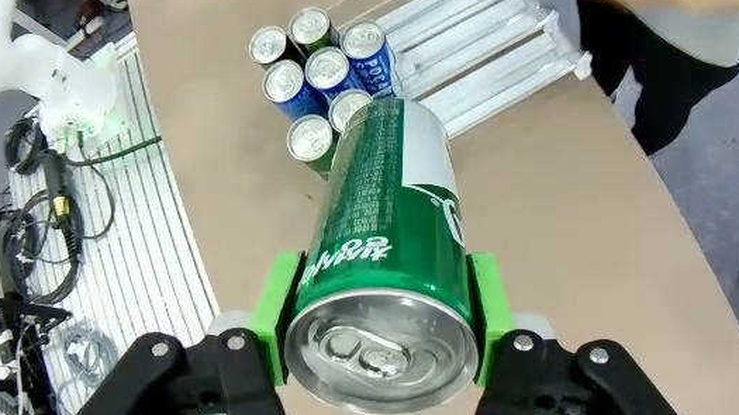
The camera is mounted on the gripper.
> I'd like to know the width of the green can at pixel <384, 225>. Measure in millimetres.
44 millimetres
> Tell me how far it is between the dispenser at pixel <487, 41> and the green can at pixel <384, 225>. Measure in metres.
0.593 metres
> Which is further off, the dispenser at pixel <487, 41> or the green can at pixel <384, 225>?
the dispenser
